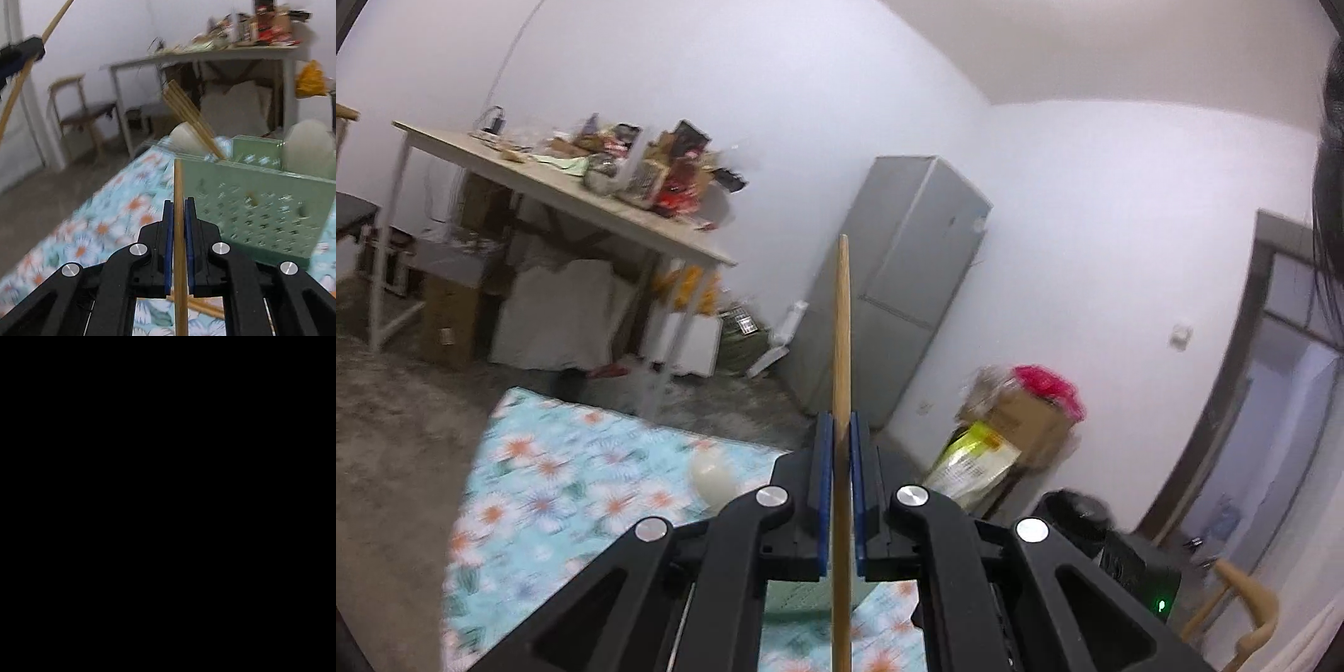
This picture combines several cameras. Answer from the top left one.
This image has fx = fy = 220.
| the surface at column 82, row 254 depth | 301 mm. |
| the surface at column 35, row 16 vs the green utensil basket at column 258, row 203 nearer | The green utensil basket at column 258, row 203. |
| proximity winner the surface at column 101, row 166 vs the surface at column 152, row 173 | The surface at column 152, row 173. |
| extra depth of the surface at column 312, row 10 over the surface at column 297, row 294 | 1283 mm. |
